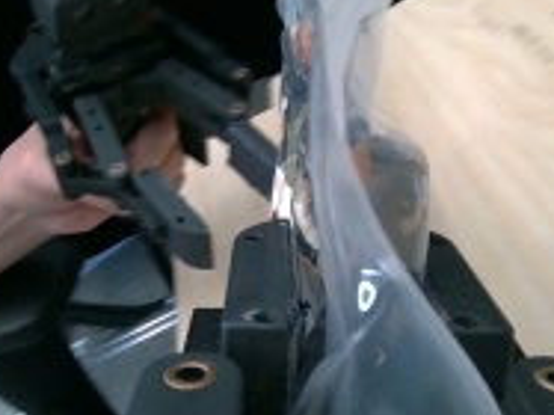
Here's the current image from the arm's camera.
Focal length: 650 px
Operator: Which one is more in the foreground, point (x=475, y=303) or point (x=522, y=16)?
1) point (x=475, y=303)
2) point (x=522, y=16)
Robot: 1
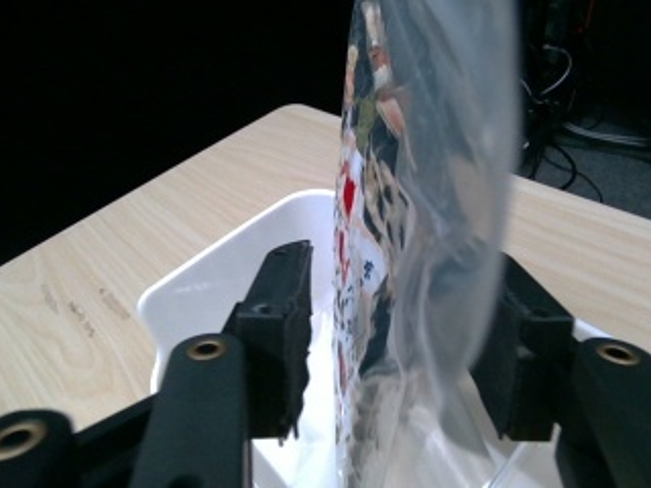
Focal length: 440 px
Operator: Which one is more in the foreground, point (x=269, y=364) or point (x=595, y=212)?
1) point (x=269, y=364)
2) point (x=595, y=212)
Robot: 1
